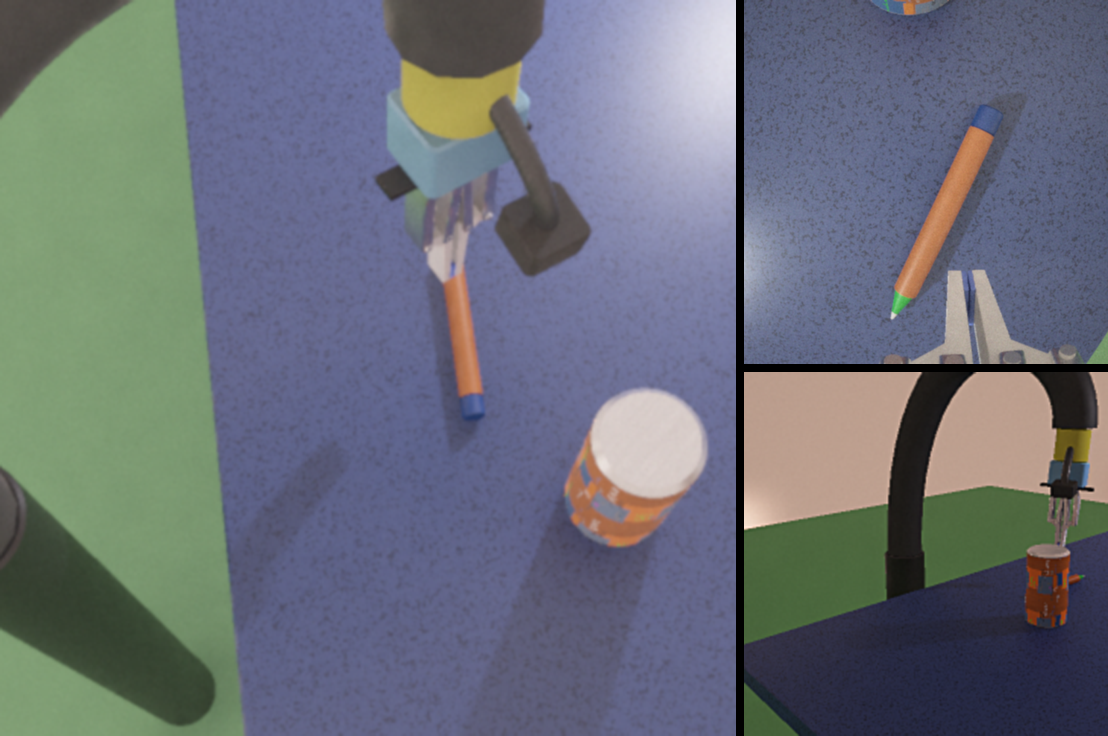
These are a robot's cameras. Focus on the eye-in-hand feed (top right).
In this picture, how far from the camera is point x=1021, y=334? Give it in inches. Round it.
8 inches
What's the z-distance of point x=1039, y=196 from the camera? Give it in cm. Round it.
19 centimeters
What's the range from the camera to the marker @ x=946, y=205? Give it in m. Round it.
0.17 meters
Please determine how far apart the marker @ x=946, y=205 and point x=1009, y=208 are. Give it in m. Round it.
0.05 meters
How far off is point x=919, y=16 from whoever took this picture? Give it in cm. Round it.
17 centimeters
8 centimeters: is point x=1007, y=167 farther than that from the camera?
yes
